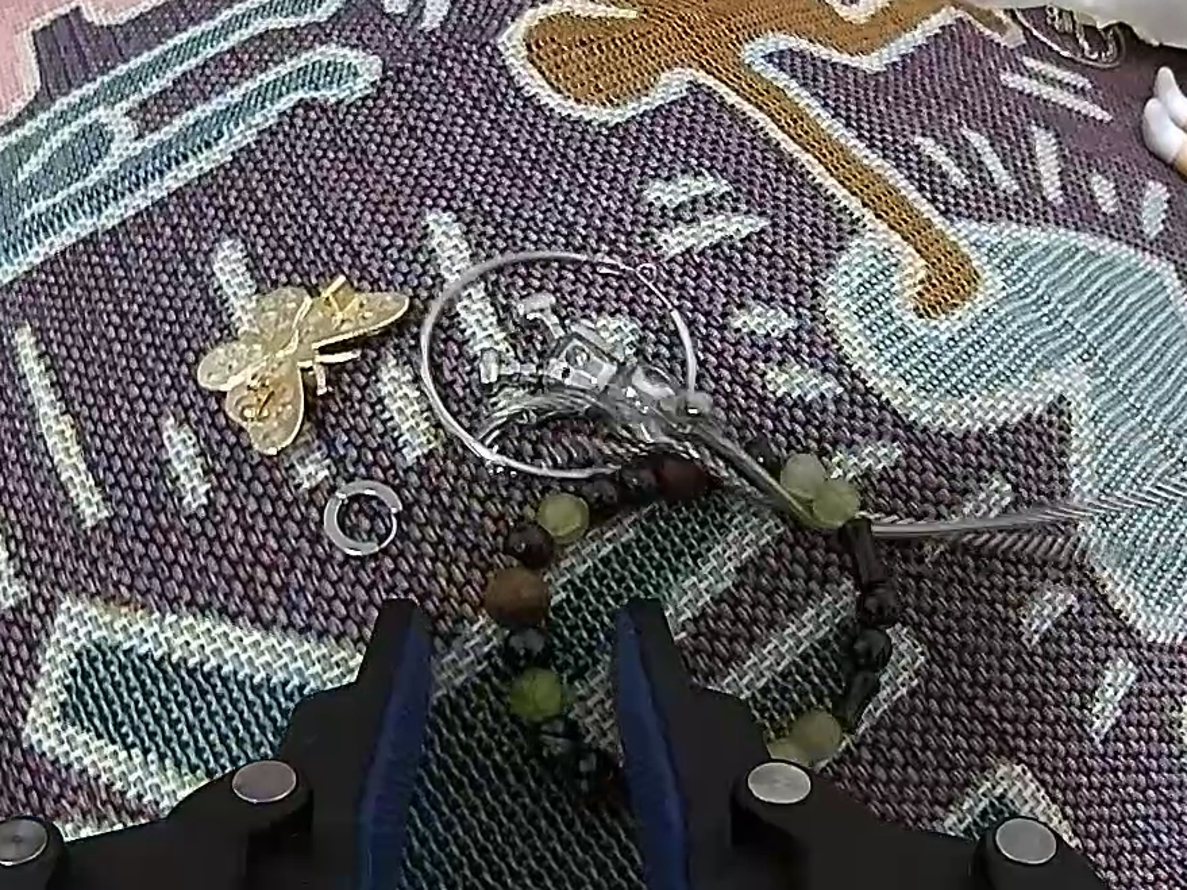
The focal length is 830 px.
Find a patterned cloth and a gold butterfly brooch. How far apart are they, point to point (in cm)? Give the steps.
Patterned cloth: at (185, 228), depth: about 17.4 cm
Gold butterfly brooch: at (300, 350), depth: about 15.3 cm
Difference in the image plane: about 4.5 cm
Depth difference = 17.4 - 15.3 = 2.1 cm
Straight-line distance = sqrt(difference in the image plane^2 + depth difference^2) = sqrt(4.5^2 + 2.1^2) = 5.0 cm
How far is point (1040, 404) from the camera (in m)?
0.150
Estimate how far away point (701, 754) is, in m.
0.080
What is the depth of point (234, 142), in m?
0.186
